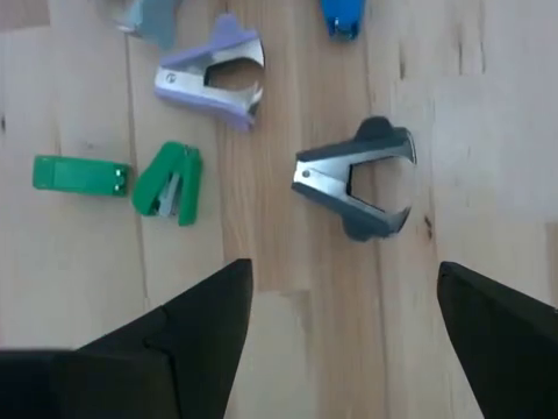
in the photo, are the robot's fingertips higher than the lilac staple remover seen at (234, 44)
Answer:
no
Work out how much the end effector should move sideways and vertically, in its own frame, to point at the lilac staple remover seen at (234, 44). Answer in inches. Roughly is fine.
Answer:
left by 2, then up by 3
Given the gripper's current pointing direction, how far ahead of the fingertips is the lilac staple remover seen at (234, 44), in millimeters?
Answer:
93
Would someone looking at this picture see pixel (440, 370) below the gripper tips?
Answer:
yes
